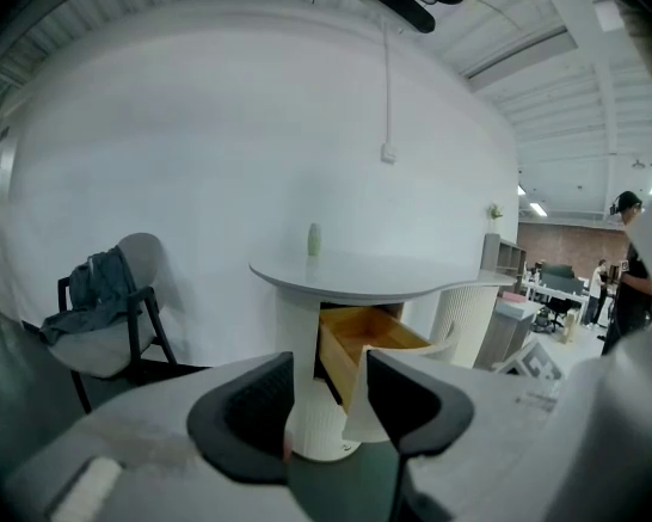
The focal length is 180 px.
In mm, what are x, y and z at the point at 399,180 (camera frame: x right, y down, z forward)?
(438, -478, 976)

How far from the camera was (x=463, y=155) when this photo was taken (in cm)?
110.8

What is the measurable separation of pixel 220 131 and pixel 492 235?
2.110 metres

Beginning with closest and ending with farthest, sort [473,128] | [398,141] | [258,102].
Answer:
[258,102] → [398,141] → [473,128]

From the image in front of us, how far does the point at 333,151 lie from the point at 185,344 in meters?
1.298

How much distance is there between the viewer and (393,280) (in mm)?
390

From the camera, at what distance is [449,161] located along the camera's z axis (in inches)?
42.16

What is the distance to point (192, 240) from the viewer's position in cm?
72.8

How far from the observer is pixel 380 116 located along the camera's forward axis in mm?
875

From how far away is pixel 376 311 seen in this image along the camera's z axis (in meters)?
0.511

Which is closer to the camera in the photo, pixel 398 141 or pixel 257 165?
pixel 257 165

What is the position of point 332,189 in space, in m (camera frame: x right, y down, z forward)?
(0.033, -0.365, 0.875)

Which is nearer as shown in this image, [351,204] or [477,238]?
[351,204]

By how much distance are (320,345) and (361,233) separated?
69.0 centimetres

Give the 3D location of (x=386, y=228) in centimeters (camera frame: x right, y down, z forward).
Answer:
(34.8, -18.6, 99.9)

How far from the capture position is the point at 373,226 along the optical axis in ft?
3.192

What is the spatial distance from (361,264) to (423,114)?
1238 millimetres

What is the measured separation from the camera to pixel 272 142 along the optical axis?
2.476 feet

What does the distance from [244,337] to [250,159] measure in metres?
0.895

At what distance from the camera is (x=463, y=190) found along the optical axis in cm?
115.0

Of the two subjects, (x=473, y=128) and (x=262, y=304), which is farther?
(x=473, y=128)

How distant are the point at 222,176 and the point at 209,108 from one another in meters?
0.382

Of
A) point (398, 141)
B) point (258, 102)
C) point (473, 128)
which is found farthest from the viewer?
point (473, 128)
